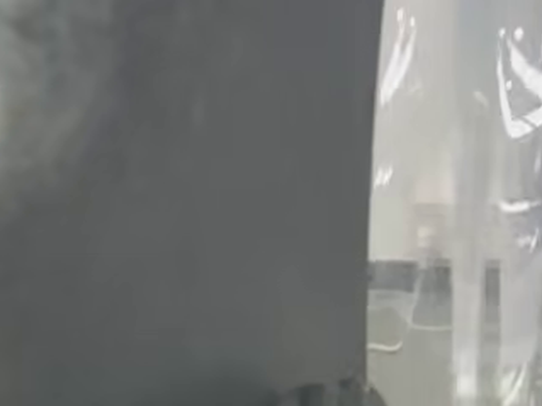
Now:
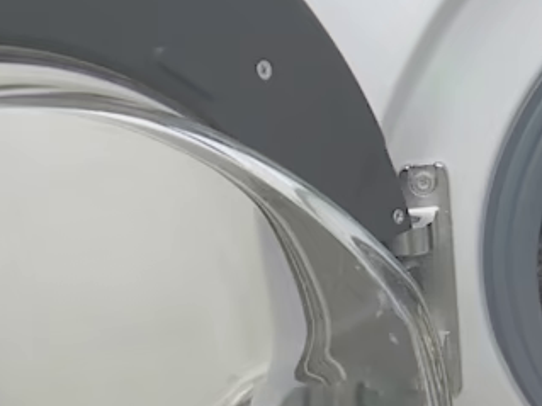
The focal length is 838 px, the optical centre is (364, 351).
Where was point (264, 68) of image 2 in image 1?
out of view
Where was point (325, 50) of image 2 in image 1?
out of view
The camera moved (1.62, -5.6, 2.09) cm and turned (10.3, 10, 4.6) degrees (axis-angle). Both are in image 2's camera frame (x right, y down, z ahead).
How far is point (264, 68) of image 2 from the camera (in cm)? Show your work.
Same point in image 1: out of view, so can't triangulate
Depth ≈ 33.7 cm
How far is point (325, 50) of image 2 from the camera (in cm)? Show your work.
Same point in image 1: out of view, so can't triangulate
Depth ≈ 36.5 cm
